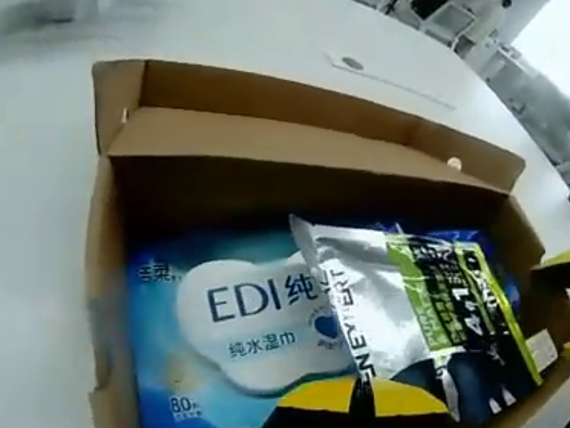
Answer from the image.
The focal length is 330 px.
1. What's the additional depth of the surface at column 549, row 2 compared with the surface at column 497, row 140 in m? Leave out the unit.
2.35
2. From the camera, how far is the surface at column 540, row 25 in m? Leave out the unit.
3.16
3. depth of the surface at column 396, row 247
Use m. Leave out the unit.
0.17
4. Which is closest to the camera between the surface at column 547, row 92 and the surface at column 350, row 29?
surface at column 350, row 29
5. distance from camera to the surface at column 561, row 103 in m? Leave out the unit.
2.98
6. How far are the surface at column 497, row 140 and the surface at column 350, row 29 from each other in m? Leave out the unit.
0.41
